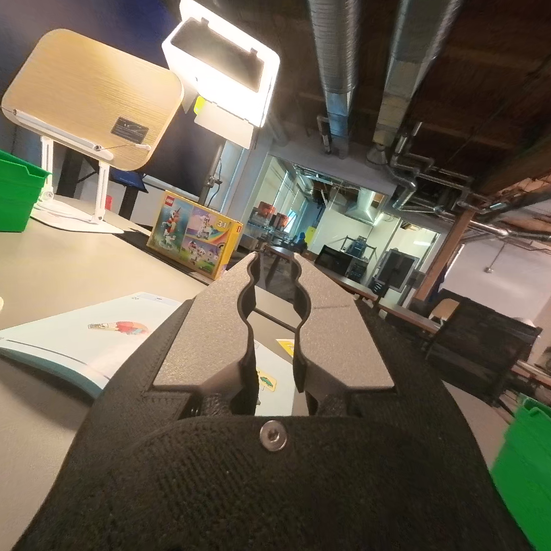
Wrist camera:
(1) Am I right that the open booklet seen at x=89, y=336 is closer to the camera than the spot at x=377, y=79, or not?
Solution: Yes.
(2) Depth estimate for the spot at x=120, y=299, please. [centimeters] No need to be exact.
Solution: Close to 30 cm.
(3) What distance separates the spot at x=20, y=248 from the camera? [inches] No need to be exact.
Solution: It's 12 in away.
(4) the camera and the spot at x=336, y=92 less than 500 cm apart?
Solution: Yes.
